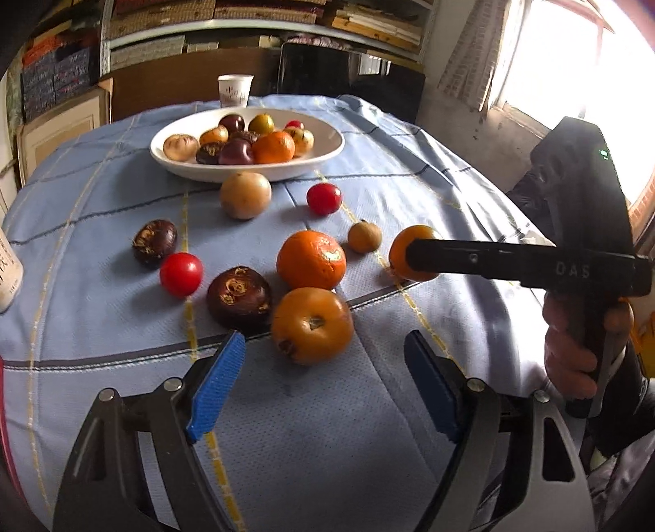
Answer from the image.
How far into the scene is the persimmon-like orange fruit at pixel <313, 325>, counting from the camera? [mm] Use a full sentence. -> In camera coordinates, the persimmon-like orange fruit at pixel <313, 325> has a depth of 124 mm.
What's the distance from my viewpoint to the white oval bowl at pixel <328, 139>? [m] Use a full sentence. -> The white oval bowl at pixel <328, 139> lies at roughly 0.321 m from the camera.
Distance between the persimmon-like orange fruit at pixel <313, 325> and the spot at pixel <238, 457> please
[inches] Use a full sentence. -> Measured point to point, the persimmon-like orange fruit at pixel <313, 325> and the spot at pixel <238, 457> are 3.2 in apart.
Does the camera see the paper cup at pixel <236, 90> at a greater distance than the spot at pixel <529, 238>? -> yes
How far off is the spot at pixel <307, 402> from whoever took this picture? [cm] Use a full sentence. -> The depth of the spot at pixel <307, 402> is 12.6 cm.
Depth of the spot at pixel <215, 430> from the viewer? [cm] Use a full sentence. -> In camera coordinates, the spot at pixel <215, 430> has a depth of 10.4 cm.
